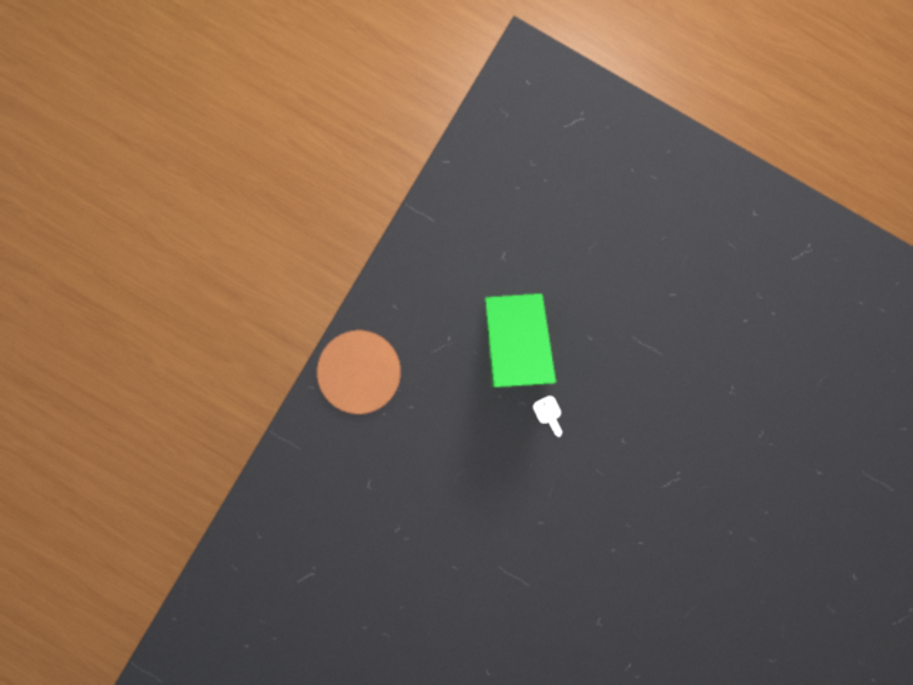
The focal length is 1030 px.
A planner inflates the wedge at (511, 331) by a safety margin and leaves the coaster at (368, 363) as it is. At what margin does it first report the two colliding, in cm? 9.6
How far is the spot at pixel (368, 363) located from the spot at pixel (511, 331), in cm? 15.7
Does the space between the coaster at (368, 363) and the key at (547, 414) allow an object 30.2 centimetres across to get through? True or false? false
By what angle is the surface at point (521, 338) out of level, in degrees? 40
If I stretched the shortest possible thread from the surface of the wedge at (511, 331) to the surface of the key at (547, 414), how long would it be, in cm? 1.4
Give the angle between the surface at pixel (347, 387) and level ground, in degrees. 0
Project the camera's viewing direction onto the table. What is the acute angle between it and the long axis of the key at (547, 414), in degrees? 25
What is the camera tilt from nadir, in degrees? 3
